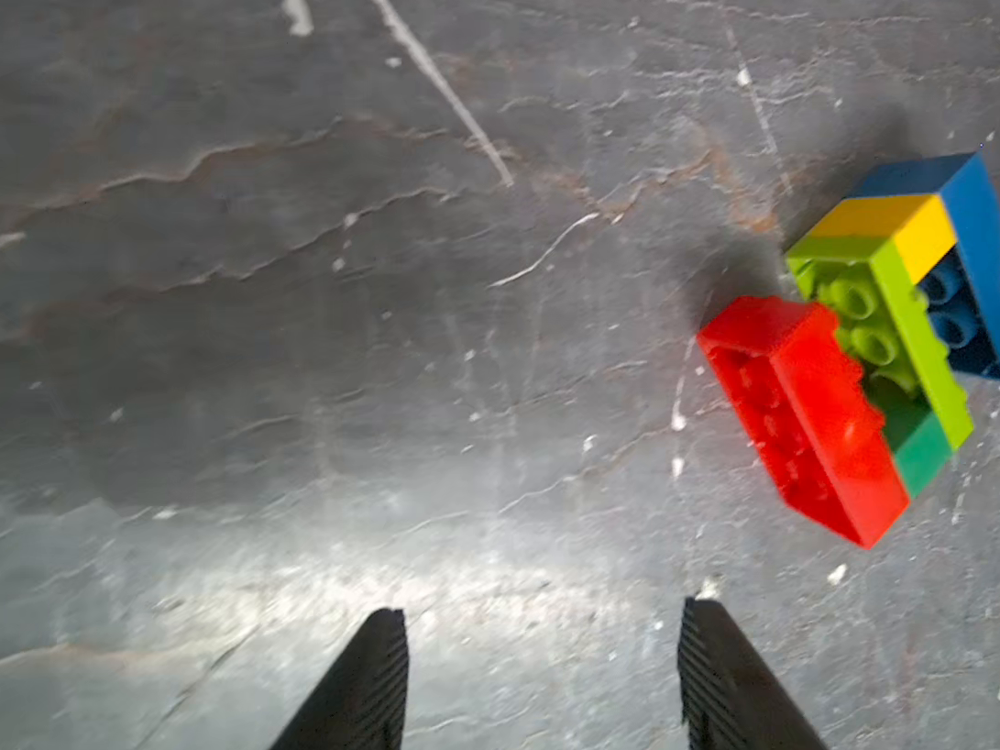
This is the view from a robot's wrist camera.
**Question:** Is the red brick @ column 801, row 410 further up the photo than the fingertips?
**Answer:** yes

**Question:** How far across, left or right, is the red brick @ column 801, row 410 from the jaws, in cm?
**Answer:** 6.4 cm to the right

